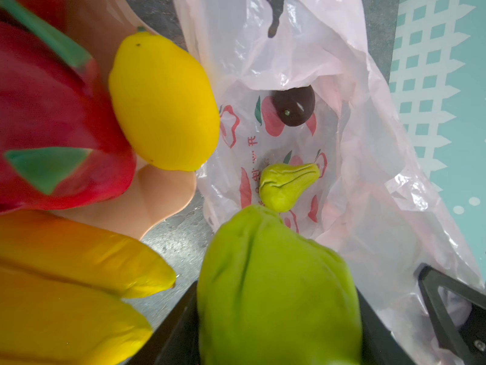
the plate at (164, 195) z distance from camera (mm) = 180
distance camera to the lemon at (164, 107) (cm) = 12.2
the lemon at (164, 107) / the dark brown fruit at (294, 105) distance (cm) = 20.6
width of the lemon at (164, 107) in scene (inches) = 2.3
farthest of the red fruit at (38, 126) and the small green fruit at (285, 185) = small green fruit
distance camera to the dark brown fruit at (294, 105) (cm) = 29.4
